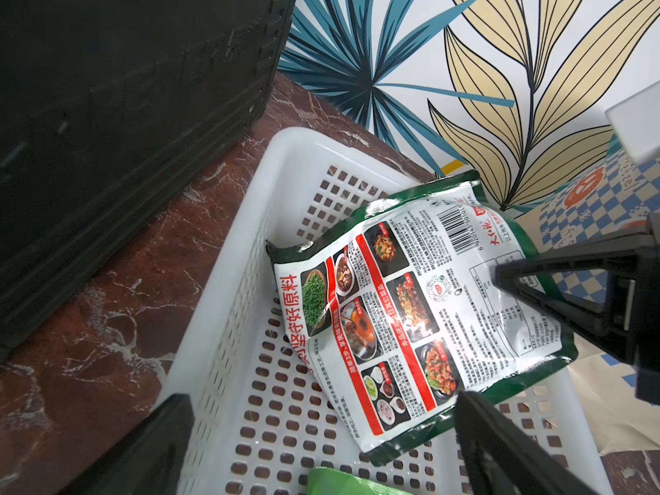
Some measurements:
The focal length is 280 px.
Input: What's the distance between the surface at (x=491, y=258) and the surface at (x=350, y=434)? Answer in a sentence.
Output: The real-world distance between the surface at (x=491, y=258) and the surface at (x=350, y=434) is approximately 16.9 cm.
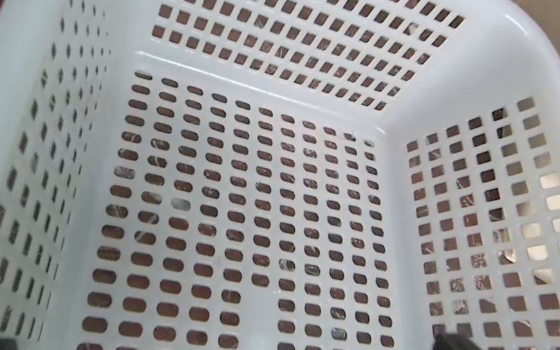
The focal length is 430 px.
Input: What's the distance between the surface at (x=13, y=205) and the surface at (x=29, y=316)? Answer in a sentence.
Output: The real-world distance between the surface at (x=13, y=205) and the surface at (x=29, y=316) is approximately 5.0 cm.
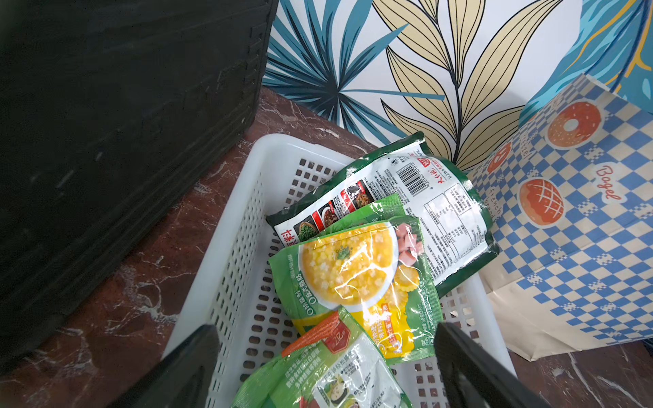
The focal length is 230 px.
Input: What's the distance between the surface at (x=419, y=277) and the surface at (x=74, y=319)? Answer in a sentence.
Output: The real-world distance between the surface at (x=419, y=277) and the surface at (x=74, y=319) is approximately 29.9 cm.
